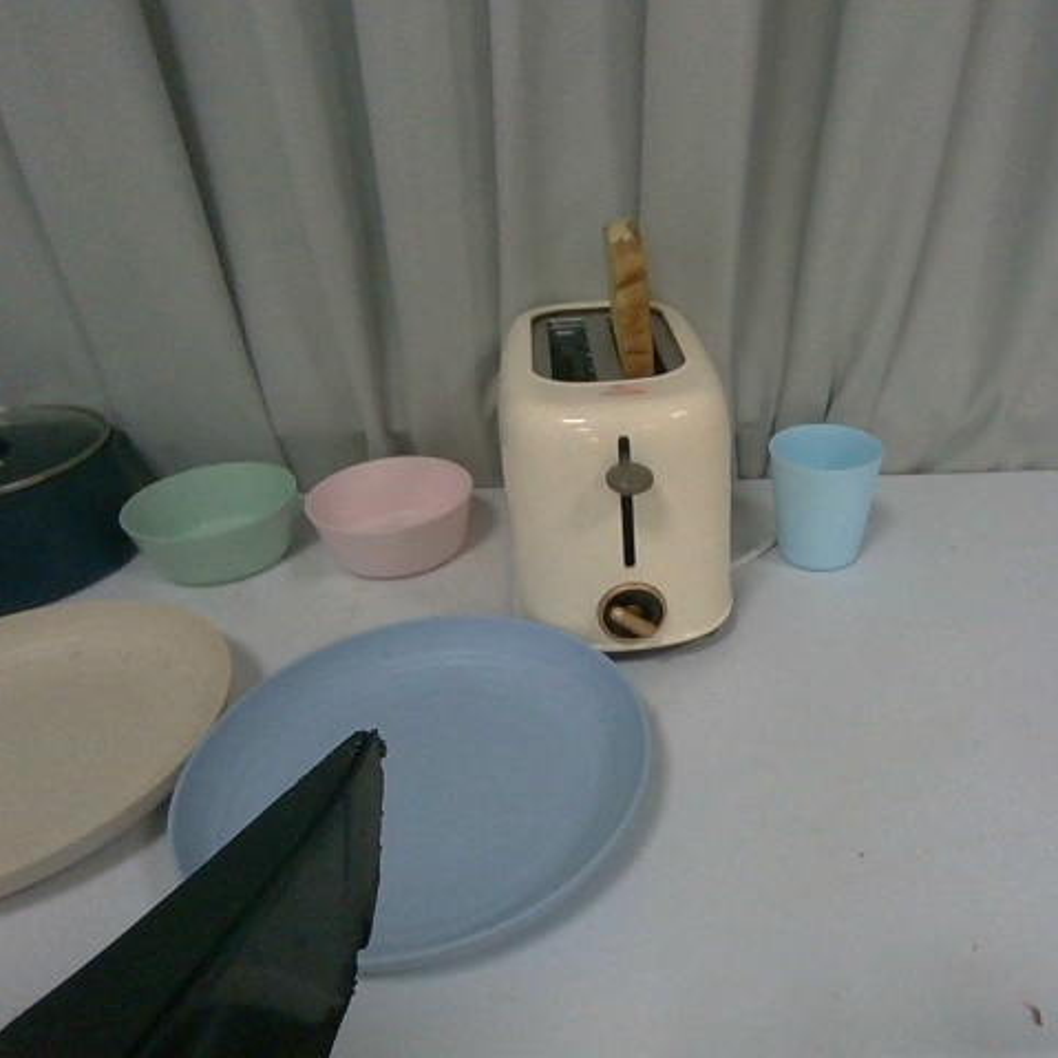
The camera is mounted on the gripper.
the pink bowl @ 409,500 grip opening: 4.4 inches
